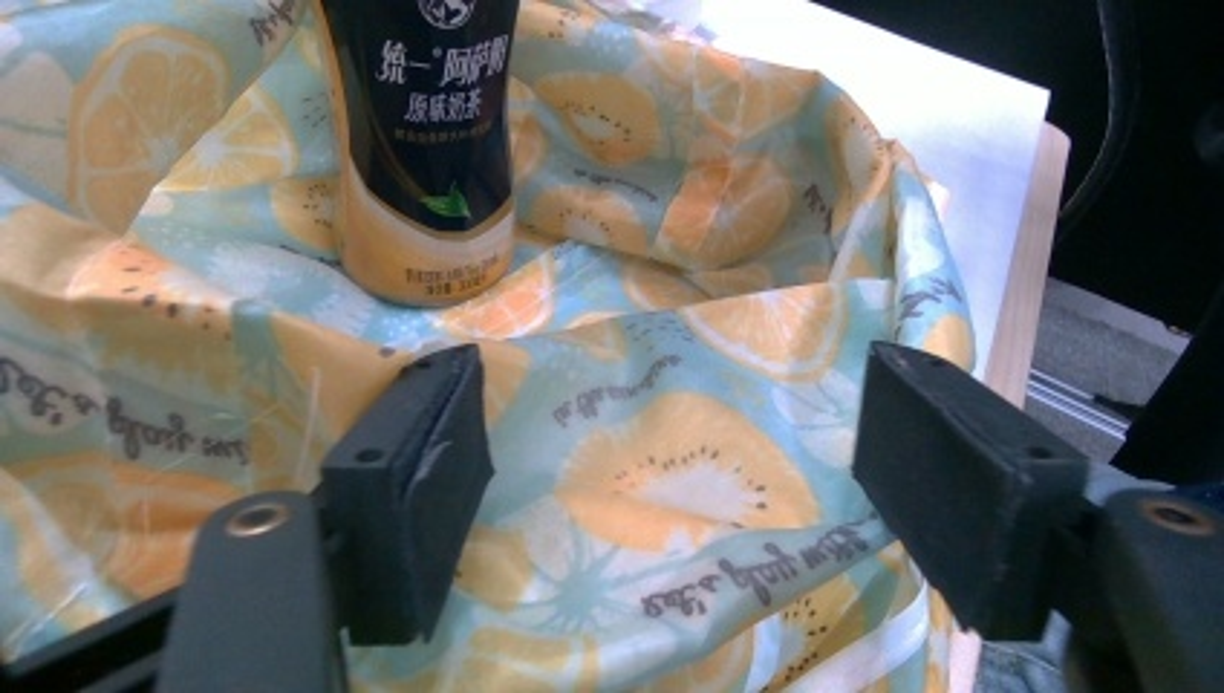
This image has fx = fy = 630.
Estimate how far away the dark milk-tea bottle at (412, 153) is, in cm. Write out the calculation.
True size ≈ 4.7 cm
Edge pixels: (342, 153), (509, 153)
Size in pixels = 509 − 342 = 167 px
Distance = focal length × true size / size in pixels = 630 × 4.7 / 167 = 17.7 cm
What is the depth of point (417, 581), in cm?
6.8
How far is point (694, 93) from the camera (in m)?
0.210
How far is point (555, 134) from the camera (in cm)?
22.2
